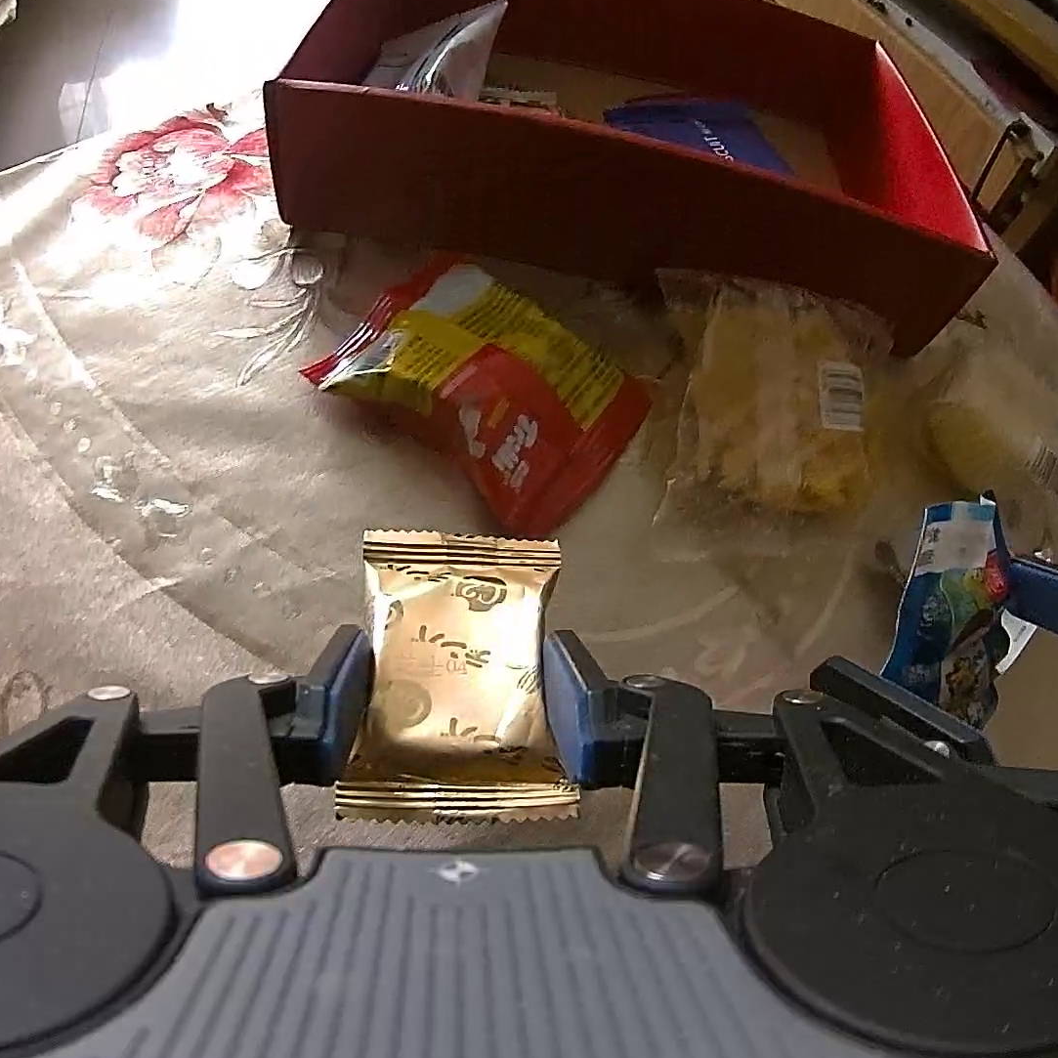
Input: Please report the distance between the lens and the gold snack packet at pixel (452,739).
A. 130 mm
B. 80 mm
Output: A
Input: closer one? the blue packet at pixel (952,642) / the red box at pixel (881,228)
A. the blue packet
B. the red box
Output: A
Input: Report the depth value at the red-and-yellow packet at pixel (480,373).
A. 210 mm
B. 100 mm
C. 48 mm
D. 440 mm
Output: A
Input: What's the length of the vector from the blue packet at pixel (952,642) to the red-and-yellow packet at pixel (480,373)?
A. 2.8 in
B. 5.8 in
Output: B
